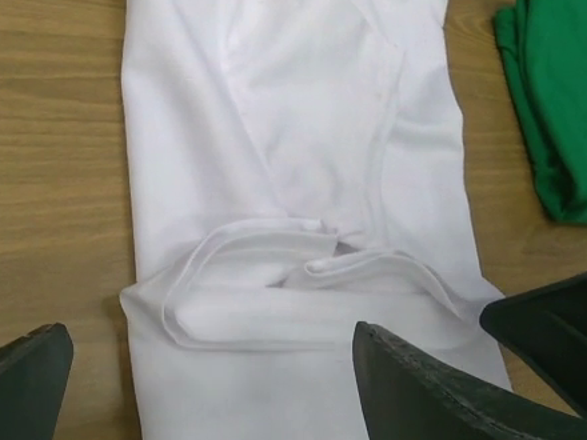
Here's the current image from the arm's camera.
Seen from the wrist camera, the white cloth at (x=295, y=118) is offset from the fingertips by 42 mm right.
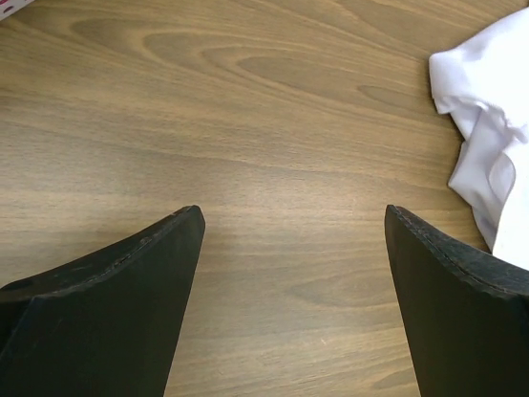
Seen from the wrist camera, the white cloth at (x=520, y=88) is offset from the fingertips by 194 mm right.
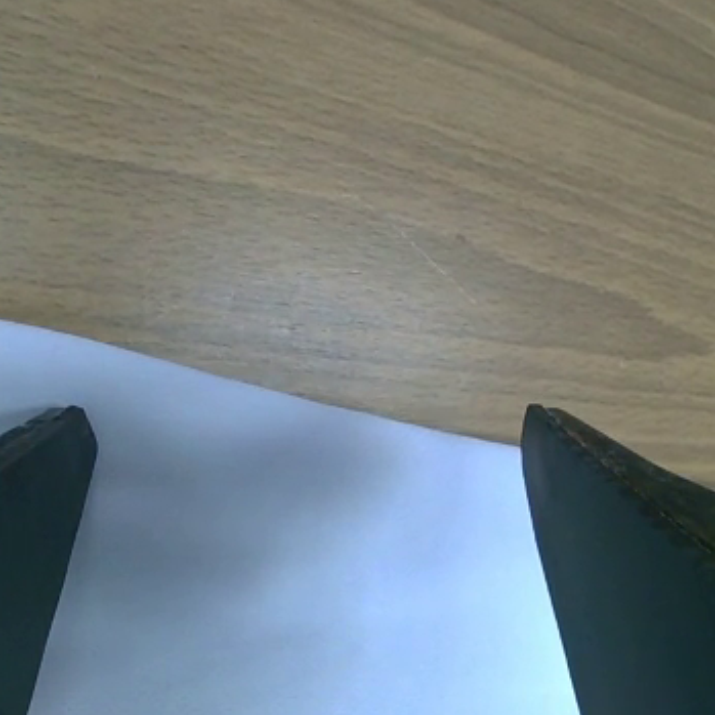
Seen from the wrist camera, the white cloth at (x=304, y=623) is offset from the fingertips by 1 mm left.
